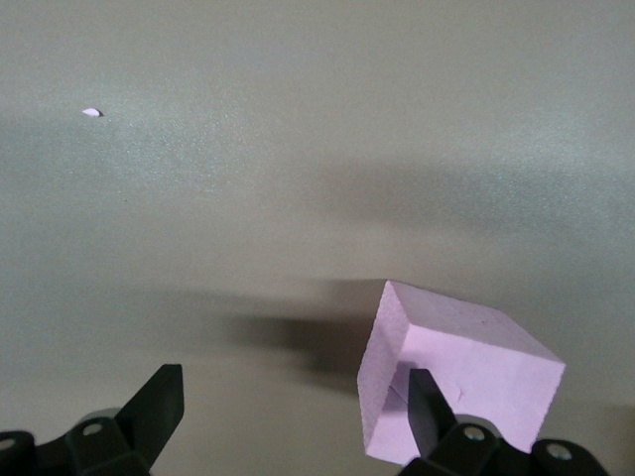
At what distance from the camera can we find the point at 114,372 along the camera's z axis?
0.705ft

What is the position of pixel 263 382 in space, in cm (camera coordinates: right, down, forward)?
(-3.2, 7.8, 21.5)

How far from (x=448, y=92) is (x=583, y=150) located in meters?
0.073

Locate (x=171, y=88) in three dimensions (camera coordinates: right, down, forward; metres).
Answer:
(-0.073, -0.075, 0.185)

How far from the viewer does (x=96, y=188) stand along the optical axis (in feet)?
0.641

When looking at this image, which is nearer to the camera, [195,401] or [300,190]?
[300,190]

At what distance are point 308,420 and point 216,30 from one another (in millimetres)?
210

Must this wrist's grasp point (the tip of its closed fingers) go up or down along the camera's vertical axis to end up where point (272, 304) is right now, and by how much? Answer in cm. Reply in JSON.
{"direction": "up", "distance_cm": 2.9}

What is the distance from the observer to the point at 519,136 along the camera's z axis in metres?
0.187

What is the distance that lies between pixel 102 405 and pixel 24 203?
0.119m

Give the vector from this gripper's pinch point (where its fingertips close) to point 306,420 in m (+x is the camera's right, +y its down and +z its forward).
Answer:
(0.002, 0.040, 0.055)

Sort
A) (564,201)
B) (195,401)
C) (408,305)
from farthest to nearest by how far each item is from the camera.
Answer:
(195,401) > (564,201) > (408,305)

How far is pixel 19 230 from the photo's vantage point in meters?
0.200

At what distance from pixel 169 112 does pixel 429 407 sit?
0.565 ft

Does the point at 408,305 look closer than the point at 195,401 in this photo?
Yes

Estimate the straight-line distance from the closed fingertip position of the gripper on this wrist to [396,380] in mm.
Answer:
44

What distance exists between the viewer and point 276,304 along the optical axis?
0.675 feet

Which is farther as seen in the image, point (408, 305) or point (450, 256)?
point (450, 256)

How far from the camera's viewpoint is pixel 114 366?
8.43 inches

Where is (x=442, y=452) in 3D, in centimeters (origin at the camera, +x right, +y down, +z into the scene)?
(3.0, 5.2, 9.5)

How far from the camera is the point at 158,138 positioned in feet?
0.624

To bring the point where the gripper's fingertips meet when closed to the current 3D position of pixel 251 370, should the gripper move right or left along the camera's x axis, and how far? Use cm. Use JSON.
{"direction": "left", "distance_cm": 2.8}

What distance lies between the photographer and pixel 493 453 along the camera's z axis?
0.097 m

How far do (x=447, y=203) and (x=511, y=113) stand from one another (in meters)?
0.052

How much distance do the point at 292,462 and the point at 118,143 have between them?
201 millimetres

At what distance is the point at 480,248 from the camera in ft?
0.651

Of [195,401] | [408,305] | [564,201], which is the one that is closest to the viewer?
[408,305]
